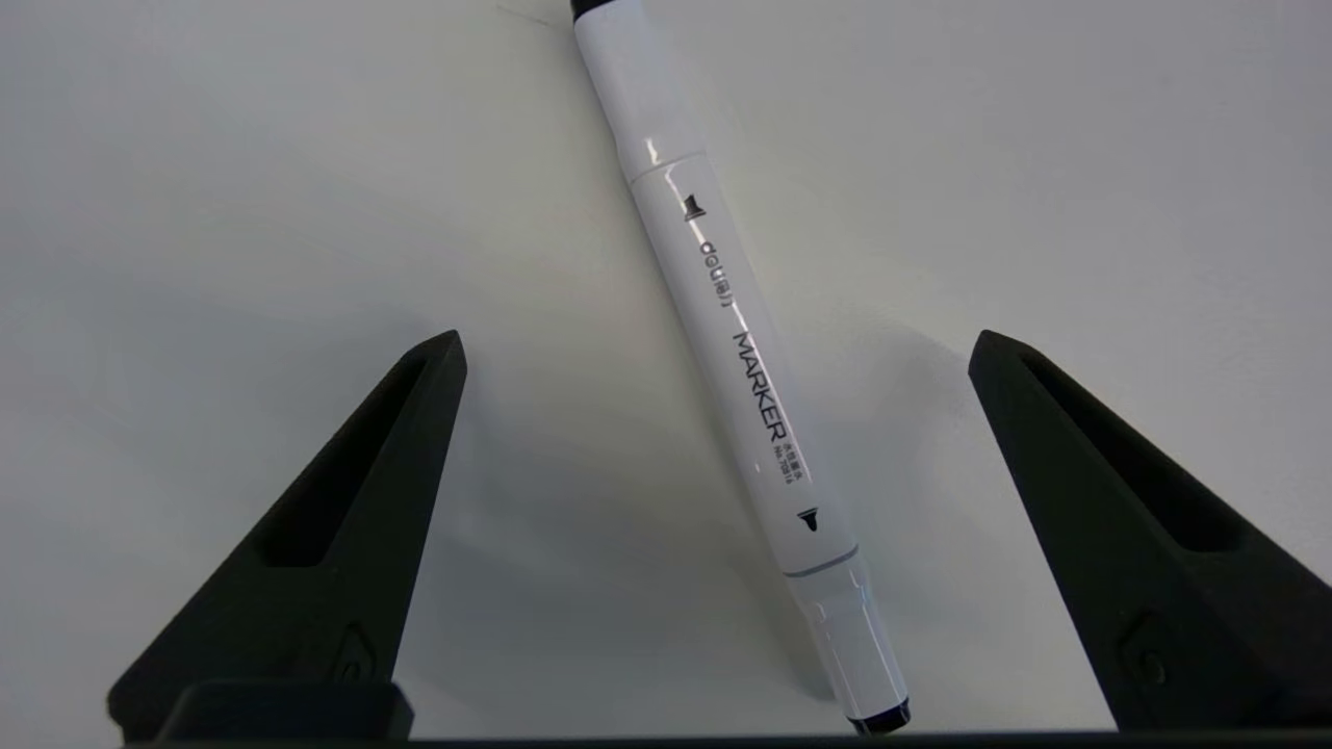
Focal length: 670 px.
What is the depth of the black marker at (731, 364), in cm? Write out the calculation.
True size ≈ 1.6 cm
Opposite edges: (702, 376), (780, 347)
Size in pixels = √((780 − 702)² + (376 − 347)²) = 83 px
Distance from the camera = focal length × true size ÷ size in pixels = 670 × 1.6 ÷ 83 = 12.9 cm
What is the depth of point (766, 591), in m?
0.141
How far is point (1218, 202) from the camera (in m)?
0.145
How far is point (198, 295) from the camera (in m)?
0.133
